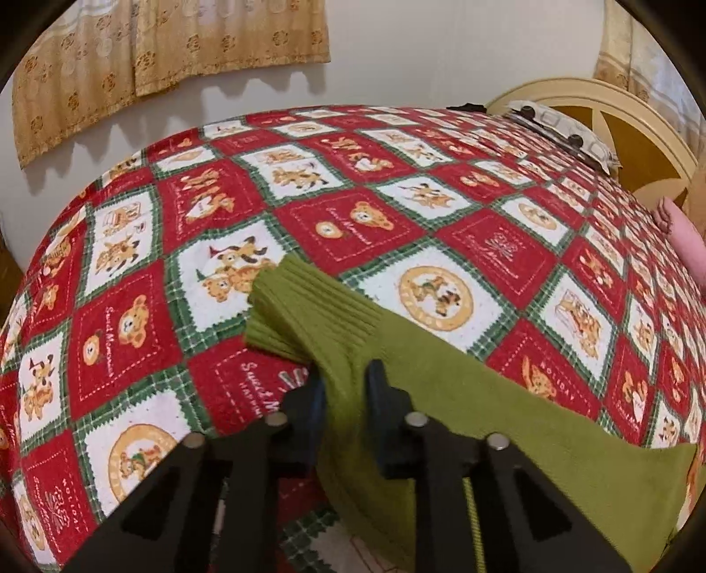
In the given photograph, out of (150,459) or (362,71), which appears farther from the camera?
(362,71)

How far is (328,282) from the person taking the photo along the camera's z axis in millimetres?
130

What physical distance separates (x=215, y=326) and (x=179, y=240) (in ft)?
0.275

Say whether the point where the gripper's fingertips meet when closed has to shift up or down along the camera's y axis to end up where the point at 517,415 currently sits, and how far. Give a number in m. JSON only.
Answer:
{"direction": "down", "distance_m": 0.021}

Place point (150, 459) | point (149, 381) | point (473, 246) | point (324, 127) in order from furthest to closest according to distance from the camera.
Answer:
point (324, 127)
point (473, 246)
point (149, 381)
point (150, 459)

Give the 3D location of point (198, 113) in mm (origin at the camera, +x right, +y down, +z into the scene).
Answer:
(-576, -736, 751)

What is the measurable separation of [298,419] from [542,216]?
305 millimetres

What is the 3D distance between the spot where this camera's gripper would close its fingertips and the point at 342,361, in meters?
0.024

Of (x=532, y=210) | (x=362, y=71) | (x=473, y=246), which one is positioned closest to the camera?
(x=473, y=246)

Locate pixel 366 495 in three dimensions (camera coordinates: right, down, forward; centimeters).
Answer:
(0.8, 7.2, 8.1)

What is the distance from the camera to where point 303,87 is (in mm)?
915

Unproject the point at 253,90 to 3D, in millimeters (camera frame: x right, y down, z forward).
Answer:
(-377, -864, 807)

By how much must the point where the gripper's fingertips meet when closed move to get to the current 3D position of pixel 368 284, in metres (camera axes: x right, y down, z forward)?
(0.013, -0.044, 0.019)

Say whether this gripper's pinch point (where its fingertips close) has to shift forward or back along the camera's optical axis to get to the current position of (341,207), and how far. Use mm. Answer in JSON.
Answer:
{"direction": "forward", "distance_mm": 68}

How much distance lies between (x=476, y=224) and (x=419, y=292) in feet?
0.343

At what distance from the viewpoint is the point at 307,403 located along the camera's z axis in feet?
0.282

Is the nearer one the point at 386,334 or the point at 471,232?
the point at 386,334

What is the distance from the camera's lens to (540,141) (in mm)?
655

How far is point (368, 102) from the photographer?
1.137m

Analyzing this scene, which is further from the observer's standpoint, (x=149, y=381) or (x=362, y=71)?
(x=362, y=71)

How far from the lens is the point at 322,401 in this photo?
0.297 ft

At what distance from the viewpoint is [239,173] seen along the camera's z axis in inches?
8.86

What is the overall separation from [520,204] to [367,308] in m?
0.239

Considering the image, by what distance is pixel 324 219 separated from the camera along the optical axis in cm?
18.6

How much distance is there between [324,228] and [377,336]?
0.304 feet

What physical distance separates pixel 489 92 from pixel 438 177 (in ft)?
4.815

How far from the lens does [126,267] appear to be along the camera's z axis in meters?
0.142
